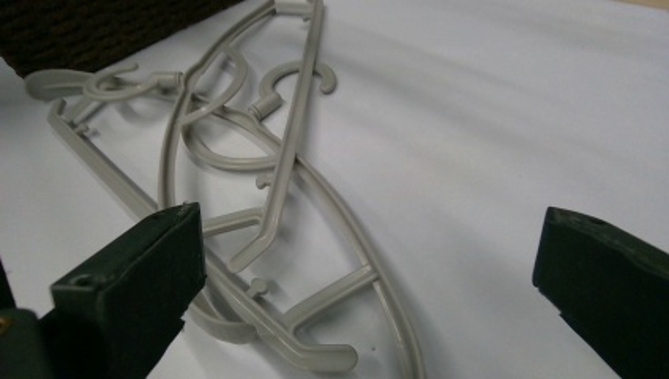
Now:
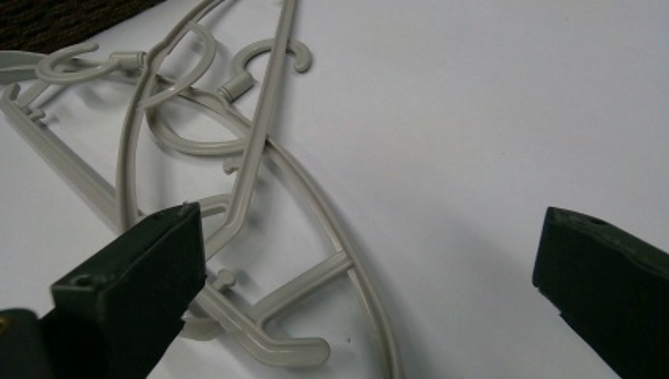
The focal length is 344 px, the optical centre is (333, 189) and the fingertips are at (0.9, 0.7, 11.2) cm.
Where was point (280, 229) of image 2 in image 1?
[308, 242]
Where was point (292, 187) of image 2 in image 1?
[319, 202]
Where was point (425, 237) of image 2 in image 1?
[446, 254]
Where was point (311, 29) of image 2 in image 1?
[335, 52]
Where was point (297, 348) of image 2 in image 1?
[327, 353]
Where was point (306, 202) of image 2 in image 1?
[333, 218]
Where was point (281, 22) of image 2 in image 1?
[308, 45]
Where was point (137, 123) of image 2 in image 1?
[175, 139]
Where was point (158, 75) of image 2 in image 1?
[193, 93]
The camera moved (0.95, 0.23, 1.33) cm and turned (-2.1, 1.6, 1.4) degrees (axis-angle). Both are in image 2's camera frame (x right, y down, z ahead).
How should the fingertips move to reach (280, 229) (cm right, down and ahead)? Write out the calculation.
In image 1: (308, 242)
Lens distortion: small
Without the rotation = (308, 242) rotated by (2.1, -1.6, -1.4) degrees = (300, 230)
Parallax in x = 300 - 280 = 20 px
Pixels from centre = 300 - 333 = -33 px
Depth = (focal length × move right - pixels from centre × move ahead) / parallax = (344 × 0.95 - (-33) × 1.33) / 20 = (326.8 - (-43.89)) / 20 = 370.69 / 20 = 18.5 cm
Right of the camera = (x - centre x) × depth / focal length = (280 - 333) × 18.5 / 344 = -2.9 cm
Down from the camera = (y - centre y) × depth / focal length = (229 - 189) × 18.5 / 344 = 2.2 cm
From the fingertips = (right, down, depth) - fingertips = (-2.9, 2.2, 18.5) - (0.9, 0.7, 11.2) = (-3.8, 1.5, 7.3) cm
Is that point where the fingertips would close? no
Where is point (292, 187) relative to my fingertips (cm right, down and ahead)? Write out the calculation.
In image 1: (319, 202)
Lens distortion: small
Without the rotation = (319, 202) rotated by (2.1, -1.6, -1.4) degrees = (310, 190)
Parallax in x = 310 - 292 = 18 px
Pixels from centre = 310 - 333 = -23 px
Depth = (focal length × move right - pixels from centre × move ahead) / parallax = (344 × 0.95 - (-23) × 1.33) / 18 = (326.8 - (-30.59)) / 18 = 357.39 / 18 = 19.9 cm
Right of the camera = (x - centre x) × depth / focal length = (292 - 333) × 19.9 / 344 = -2.4 cm
Down from the camera = (y - centre y) × depth / focal length = (187 - 189) × 19.9 / 344 = -0.1 cm
From the fingertips = (right, down, depth) - fingertips = (-2.4, -0.1, 19.9) - (0.9, 0.7, 11.2) = (-3.3, -0.8, 8.7) cm
Is that point where the fingertips would close? no
